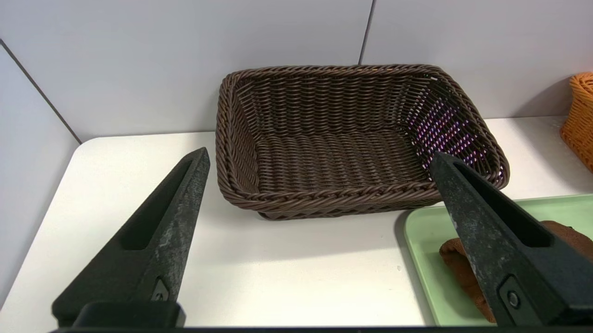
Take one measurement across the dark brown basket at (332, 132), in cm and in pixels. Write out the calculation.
Real size ≈ 29.6 cm
Edges: (216, 147), (489, 131)
Apparent size = √((489 - 216)² + (147 - 131)²) = 273 px
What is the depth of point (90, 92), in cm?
37.7
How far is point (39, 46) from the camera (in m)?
0.325
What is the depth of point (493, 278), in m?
0.084
